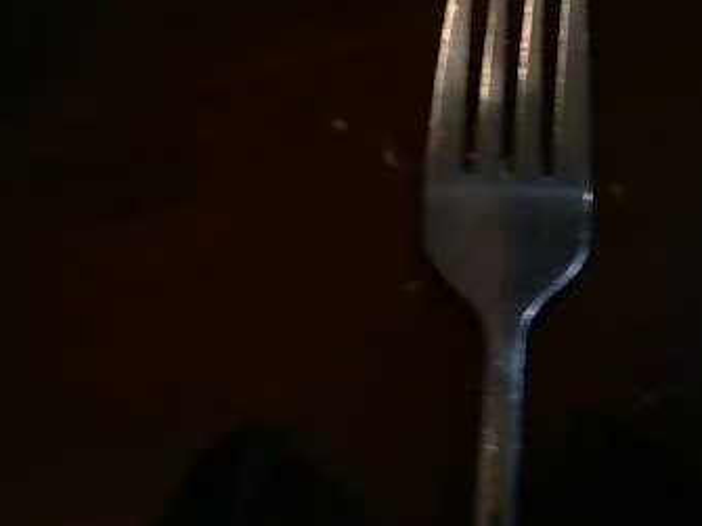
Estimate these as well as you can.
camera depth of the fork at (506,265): 108mm
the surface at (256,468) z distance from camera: 93mm
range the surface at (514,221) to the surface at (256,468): 46mm
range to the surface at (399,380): 105mm
